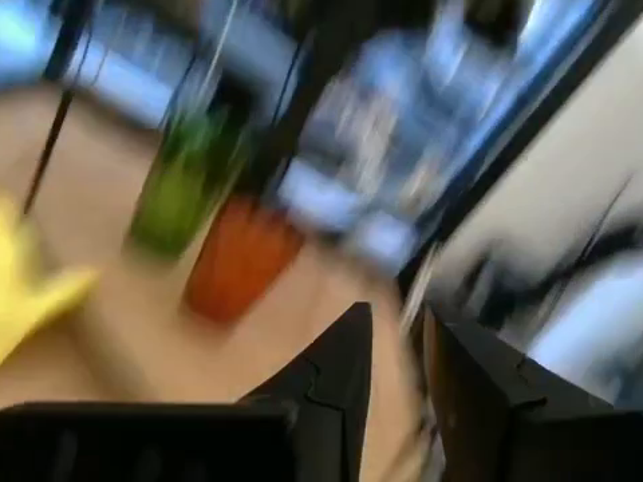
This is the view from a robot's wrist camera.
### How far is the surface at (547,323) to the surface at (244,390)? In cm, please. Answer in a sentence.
distance from the surface at (547,323) to the surface at (244,390) is roughly 191 centimetres

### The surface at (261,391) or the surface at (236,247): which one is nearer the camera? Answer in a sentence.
Between the surface at (261,391) and the surface at (236,247), the lens is nearest to the surface at (261,391).

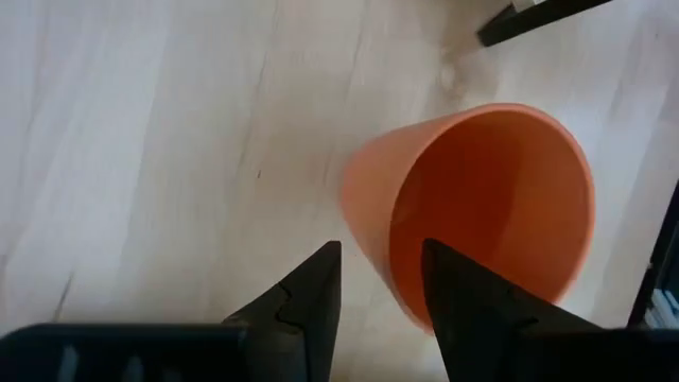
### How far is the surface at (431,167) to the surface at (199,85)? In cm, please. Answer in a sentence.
distance from the surface at (431,167) to the surface at (199,85) is roughly 12 centimetres

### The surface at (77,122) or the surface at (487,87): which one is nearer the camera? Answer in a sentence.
Between the surface at (77,122) and the surface at (487,87), the lens is nearest to the surface at (77,122).

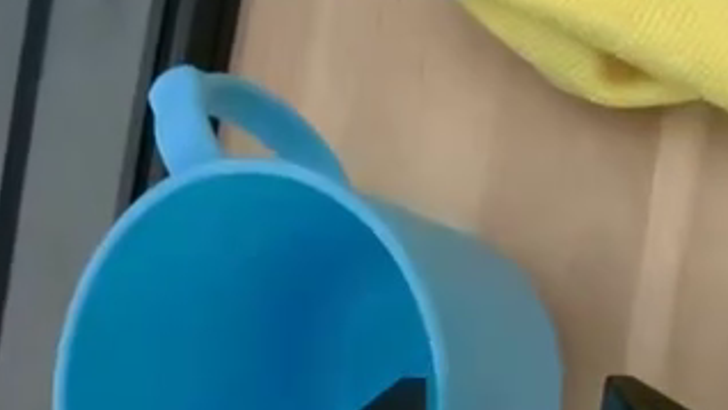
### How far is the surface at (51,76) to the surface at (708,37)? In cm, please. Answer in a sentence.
distance from the surface at (51,76) to the surface at (708,37) is roughly 178 centimetres

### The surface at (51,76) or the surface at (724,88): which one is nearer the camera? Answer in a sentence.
Between the surface at (51,76) and the surface at (724,88), the lens is nearest to the surface at (724,88).

